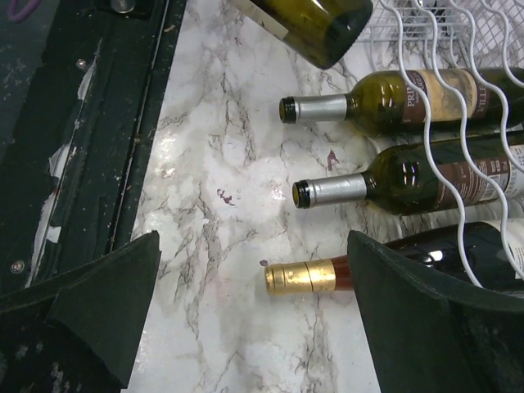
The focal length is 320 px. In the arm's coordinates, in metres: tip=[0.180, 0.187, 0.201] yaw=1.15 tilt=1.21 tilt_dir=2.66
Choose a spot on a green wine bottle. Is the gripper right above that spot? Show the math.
Green wine bottle: at (399, 182)
Going straight down, the gripper lands at: (233, 279)
Error right in the picture ≈ 0.156 m
Error up in the picture ≈ 0.086 m
Picture right, in the arm's axes = (cos(yaw), sin(yaw)) = (cos(1.15), sin(1.15)) = (0.408, 0.913)
Picture up, in the arm's axes = (-sin(yaw), cos(yaw)) = (-0.913, 0.408)
Move = error right × picture right + error up × picture up = 0.156 × (0.408, 0.913) + 0.086 × (-0.913, 0.408) = (-0.015, 0.178) m
Goal = tip + move = (0.180, 0.187) + (-0.015, 0.178) = (0.165, 0.365) m
Distance to move = √((-0.015)² + 0.178²) = 0.179 m
Lined up (within 0.02 m)? 0.179 ≥ 0.02, so no
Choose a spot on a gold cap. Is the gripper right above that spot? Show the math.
Gold cap: at (313, 276)
Going straight down, the gripper lands at: (233, 279)
Error right in the picture ≈ 0.071 m
Error up in the picture ≈ -0.001 m
Picture right, in the arm's axes = (cos(yaw), sin(yaw)) = (cos(1.15), sin(1.15)) = (0.408, 0.913)
Picture up, in the arm's axes = (-sin(yaw), cos(yaw)) = (-0.913, 0.408)
Move = error right × picture right + error up × picture up = 0.071 × (0.408, 0.913) + (-0.001) × (-0.913, 0.408) = (0.030, 0.064) m
Goal = tip + move = (0.180, 0.187) + (0.030, 0.064) = (0.210, 0.251) m
Distance to move = √(0.030² + 0.064²) = 0.071 m
Lined up (within 0.02 m)? 0.071 ≥ 0.02, so no
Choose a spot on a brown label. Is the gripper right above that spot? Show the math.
Brown label: at (446, 110)
Going straight down, the gripper lands at: (233, 279)
Error right in the picture ≈ 0.220 m
Error up in the picture ≈ 0.167 m
Picture right, in the arm's axes = (cos(yaw), sin(yaw)) = (cos(1.15), sin(1.15)) = (0.408, 0.913)
Picture up, in the arm's axes = (-sin(yaw), cos(yaw)) = (-0.913, 0.408)
Move = error right × picture right + error up × picture up = 0.220 × (0.408, 0.913) + 0.167 × (-0.913, 0.408) = (-0.063, 0.269) m
Goal = tip + move = (0.180, 0.187) + (-0.063, 0.269) = (0.117, 0.456) m
Distance to move = √((-0.063)² + 0.269²) = 0.276 m
Lined up (within 0.02 m)? 0.276 ≥ 0.02, so no
